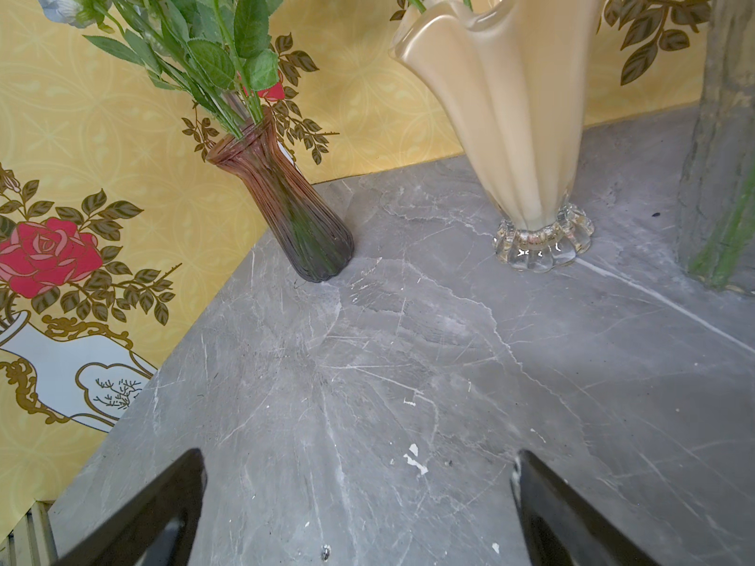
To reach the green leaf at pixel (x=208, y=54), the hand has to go left.
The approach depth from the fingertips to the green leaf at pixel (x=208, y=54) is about 306mm.
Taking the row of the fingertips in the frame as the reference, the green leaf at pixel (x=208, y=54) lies above it.
